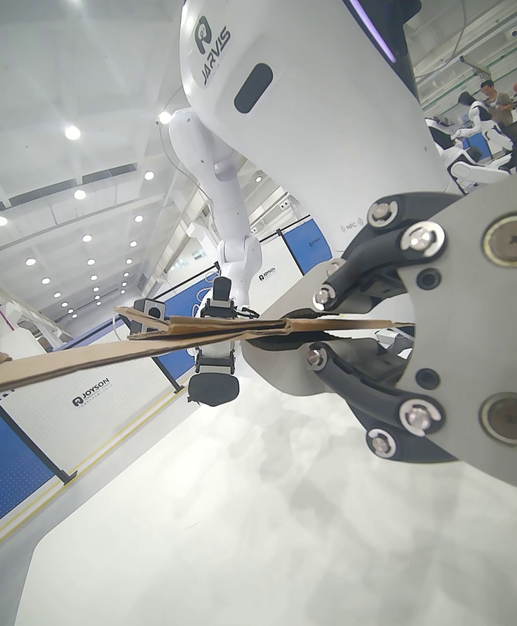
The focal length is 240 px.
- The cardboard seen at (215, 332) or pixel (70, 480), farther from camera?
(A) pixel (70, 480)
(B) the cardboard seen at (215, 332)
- A
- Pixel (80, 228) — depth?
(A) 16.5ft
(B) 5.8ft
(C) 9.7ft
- A
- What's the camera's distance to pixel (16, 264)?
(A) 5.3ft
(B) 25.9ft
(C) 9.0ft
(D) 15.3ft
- D
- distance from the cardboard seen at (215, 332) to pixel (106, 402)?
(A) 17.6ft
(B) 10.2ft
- B
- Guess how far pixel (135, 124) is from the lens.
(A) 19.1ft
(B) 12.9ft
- B
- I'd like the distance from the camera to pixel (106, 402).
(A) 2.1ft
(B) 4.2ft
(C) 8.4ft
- C
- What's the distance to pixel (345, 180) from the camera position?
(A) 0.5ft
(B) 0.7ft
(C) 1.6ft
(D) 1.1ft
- D
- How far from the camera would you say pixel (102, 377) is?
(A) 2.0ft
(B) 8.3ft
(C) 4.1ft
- B
